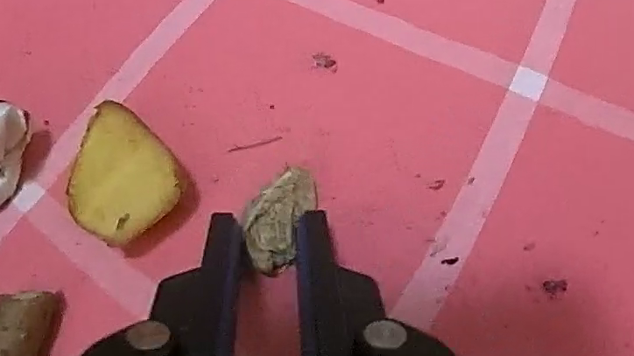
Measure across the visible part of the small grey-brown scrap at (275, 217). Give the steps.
Physical size ≈ 2.7 cm
Edge pixels: (254, 269), (298, 166)
Size in the image = √((298 − 254)² + (269 − 166)²) = 112 px
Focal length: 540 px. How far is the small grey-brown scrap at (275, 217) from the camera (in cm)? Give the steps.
Distance = focal length × physical size ÷ size in the image = 540 × 2.7 ÷ 112 = 13.0 cm
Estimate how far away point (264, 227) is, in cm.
12.3
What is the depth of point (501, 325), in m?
0.101
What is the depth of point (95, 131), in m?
0.136
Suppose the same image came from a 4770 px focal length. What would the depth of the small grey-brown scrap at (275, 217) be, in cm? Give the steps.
Distance = focal length × physical size ÷ size in the image = 4770 × 2.7 ÷ 112 = 115.0 cm
